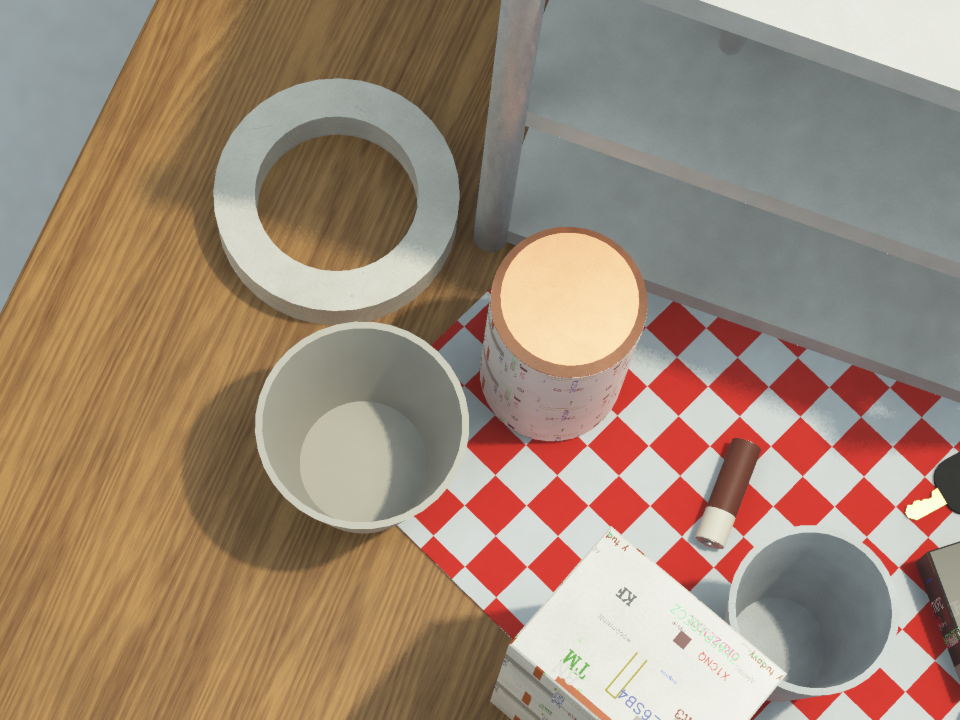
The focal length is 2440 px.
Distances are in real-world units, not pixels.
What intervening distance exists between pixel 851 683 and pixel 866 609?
0.050 m

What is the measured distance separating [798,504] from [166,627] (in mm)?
294

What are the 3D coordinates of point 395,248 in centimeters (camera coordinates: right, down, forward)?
(-3.9, -5.1, 112.6)

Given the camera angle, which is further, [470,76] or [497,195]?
[470,76]

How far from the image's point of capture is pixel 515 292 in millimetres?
1018

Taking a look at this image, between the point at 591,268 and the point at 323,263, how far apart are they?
174 millimetres

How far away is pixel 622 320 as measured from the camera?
1016 millimetres

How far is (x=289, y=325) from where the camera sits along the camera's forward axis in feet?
3.737

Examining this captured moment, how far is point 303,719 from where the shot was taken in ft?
3.579

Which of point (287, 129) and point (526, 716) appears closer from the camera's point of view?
point (526, 716)

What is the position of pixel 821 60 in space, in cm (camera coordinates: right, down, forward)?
(11.9, -10.4, 84.9)

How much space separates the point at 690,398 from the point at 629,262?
0.130 m

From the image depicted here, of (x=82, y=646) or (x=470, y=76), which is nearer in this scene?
(x=82, y=646)

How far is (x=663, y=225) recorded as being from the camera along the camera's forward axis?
114.0 centimetres

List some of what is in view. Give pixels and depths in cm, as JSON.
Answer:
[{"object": "cup", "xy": [815, 609], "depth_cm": 109.9}]

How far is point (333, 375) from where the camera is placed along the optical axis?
109.3cm

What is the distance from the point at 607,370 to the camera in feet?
3.341

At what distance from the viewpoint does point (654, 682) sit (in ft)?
3.056
